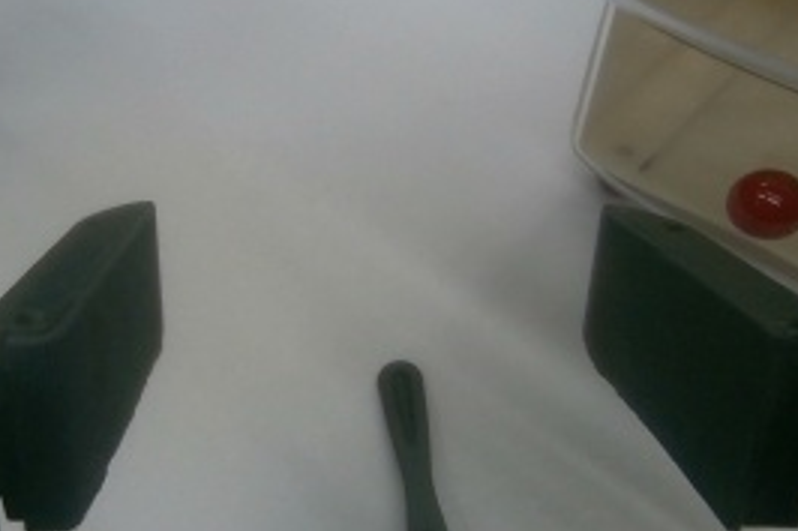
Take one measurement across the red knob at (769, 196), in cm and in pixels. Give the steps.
Physical size ≈ 1.7 cm
Endpoints: (769, 169), (769, 238)
Apparent size = 238 − 169 = 69 px
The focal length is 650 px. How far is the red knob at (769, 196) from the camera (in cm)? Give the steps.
Depth = focal length × physical size / apparent size = 650 × 1.7 / 69 = 16.0 cm
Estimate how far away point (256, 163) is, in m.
0.266
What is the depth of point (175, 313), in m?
0.222
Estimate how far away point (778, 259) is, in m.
0.185
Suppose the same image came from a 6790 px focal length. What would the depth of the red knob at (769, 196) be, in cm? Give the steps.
Depth = focal length × physical size / apparent size = 6790 × 1.7 / 69 = 167.3 cm
